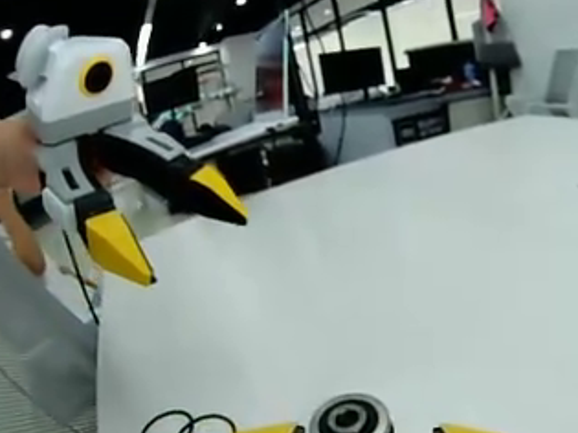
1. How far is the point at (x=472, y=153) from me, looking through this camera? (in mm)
695 mm
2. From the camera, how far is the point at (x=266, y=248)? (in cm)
47.1 cm
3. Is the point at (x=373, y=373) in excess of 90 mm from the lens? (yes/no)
yes
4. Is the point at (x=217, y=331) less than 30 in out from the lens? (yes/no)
yes
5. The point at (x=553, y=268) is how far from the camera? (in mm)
270 mm
